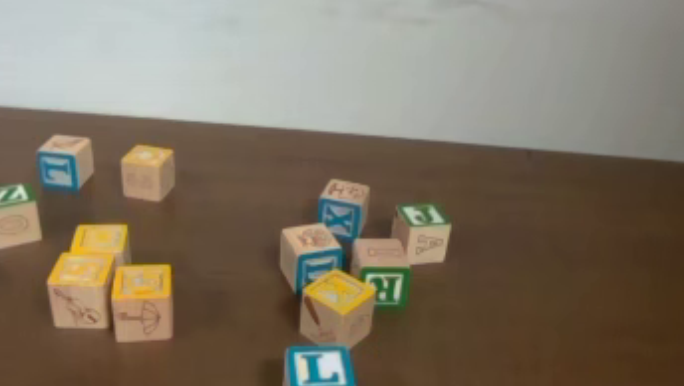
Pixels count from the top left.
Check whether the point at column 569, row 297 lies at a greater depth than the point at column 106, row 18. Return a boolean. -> False
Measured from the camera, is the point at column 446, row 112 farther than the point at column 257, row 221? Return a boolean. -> True
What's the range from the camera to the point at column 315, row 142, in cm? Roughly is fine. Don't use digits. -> Sixty-one centimetres.
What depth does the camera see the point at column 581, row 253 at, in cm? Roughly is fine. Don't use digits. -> Forty-eight centimetres.
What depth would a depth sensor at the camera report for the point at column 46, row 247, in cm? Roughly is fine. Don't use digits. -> Forty-two centimetres.
